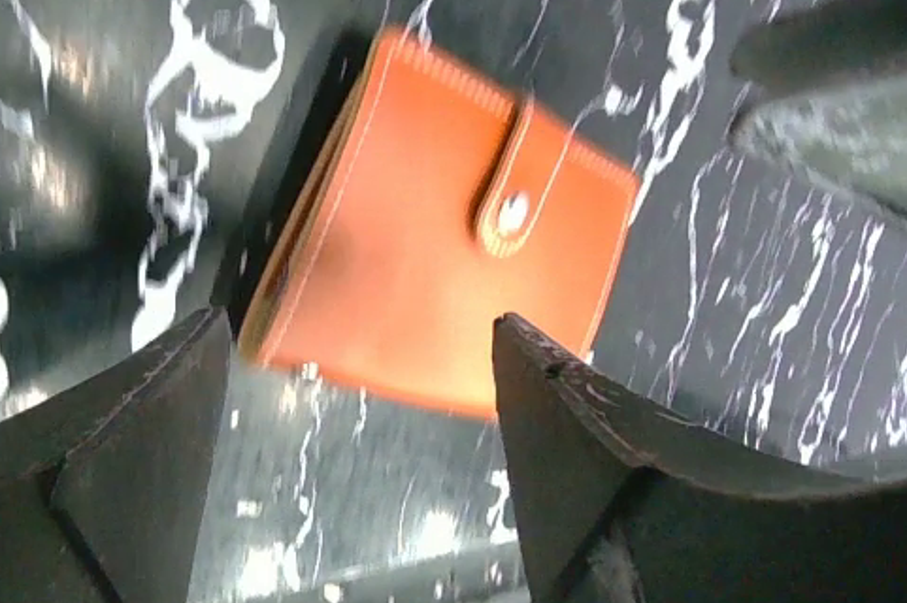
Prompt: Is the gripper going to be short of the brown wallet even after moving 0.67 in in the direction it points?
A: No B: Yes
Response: B

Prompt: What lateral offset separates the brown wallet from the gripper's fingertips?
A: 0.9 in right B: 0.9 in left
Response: A

